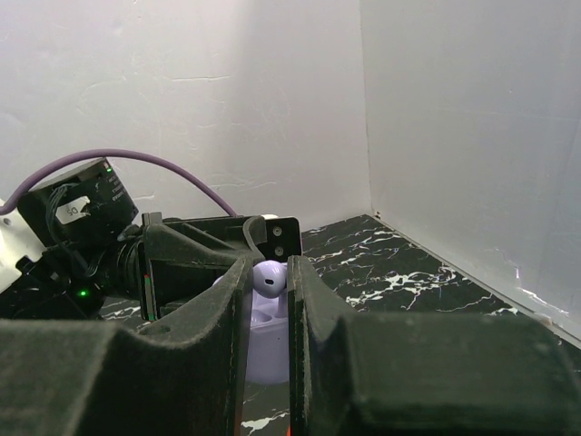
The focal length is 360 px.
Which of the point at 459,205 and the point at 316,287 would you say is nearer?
the point at 316,287

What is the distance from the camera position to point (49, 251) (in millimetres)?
273

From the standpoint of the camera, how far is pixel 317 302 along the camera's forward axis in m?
0.091

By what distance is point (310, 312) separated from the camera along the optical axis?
86mm

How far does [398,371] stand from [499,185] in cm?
53.6

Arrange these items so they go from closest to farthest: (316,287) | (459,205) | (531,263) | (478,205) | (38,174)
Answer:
(316,287), (38,174), (531,263), (478,205), (459,205)

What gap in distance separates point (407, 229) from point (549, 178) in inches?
11.64

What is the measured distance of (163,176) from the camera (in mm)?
652

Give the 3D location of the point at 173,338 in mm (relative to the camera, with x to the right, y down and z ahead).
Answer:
(-21, 21, 63)

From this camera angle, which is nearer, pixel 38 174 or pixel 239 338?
pixel 239 338

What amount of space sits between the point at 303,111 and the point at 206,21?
230mm

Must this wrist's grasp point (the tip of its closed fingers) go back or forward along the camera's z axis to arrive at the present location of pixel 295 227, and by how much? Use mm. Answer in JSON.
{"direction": "forward", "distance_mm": 176}

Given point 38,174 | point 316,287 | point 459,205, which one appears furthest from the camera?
point 459,205

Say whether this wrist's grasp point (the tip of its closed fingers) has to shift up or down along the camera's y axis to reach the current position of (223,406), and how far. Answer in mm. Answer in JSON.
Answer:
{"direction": "down", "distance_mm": 31}

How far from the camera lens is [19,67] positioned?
20.97 inches

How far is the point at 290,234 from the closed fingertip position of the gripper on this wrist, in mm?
175

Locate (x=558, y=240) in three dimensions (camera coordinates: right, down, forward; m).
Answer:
(0.325, 0.023, 0.428)

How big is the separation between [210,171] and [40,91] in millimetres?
290

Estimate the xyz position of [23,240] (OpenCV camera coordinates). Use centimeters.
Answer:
(-20.5, 1.4, 27.0)

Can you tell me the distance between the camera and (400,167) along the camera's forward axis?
2.243 ft

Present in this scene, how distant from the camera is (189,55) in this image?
0.599 m

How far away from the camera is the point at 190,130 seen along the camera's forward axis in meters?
0.640

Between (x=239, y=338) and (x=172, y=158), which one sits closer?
(x=239, y=338)

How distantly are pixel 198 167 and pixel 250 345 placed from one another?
562mm

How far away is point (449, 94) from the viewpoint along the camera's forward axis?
53.0cm

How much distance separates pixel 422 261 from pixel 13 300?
538 millimetres

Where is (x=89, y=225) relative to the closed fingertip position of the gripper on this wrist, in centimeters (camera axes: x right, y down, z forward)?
(-14.3, -1.4, 11.6)
